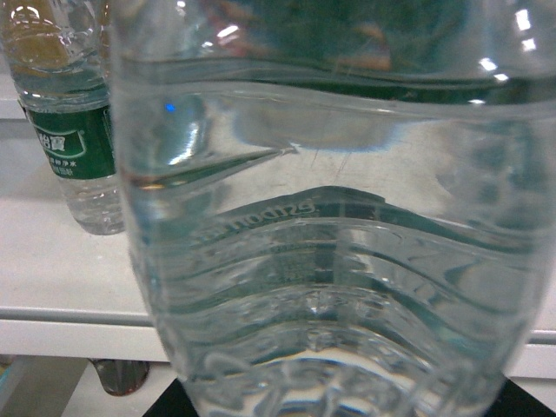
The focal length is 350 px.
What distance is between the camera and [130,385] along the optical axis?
46.9 cm

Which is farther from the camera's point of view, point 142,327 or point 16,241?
point 16,241

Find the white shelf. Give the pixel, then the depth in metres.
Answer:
(61,270), 0.278 metres

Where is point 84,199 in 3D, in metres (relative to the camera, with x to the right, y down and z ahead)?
(-0.167, -0.015, 0.287)

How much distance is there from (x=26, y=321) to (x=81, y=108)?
0.511 ft

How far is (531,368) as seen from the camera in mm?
240

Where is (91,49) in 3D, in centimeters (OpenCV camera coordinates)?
(-12.9, -11.3, 22.9)

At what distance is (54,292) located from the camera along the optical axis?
26.0 cm

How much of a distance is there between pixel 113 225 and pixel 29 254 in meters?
0.070

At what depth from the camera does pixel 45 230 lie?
1.038 feet

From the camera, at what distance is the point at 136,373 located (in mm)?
474

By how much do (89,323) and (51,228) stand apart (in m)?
0.125

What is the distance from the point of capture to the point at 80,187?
27.8 cm

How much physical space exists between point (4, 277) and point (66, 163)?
0.104 metres

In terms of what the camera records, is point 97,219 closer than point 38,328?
No

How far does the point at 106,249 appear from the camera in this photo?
0.298m

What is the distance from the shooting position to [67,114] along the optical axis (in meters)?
0.240
